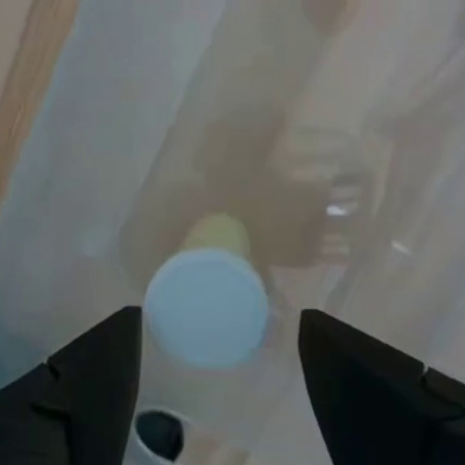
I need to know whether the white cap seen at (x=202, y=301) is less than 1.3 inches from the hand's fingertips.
Yes.
